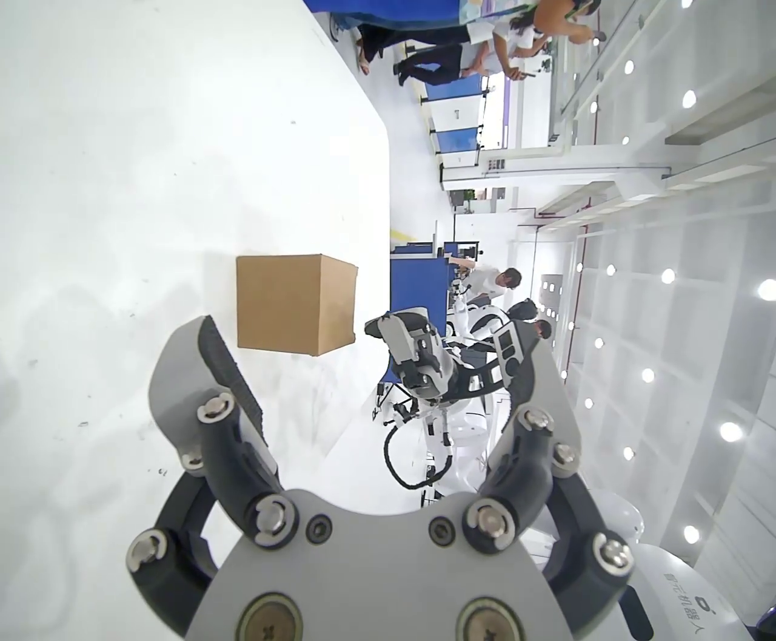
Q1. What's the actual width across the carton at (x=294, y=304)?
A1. 108 mm

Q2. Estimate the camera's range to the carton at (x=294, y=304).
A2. 237 mm

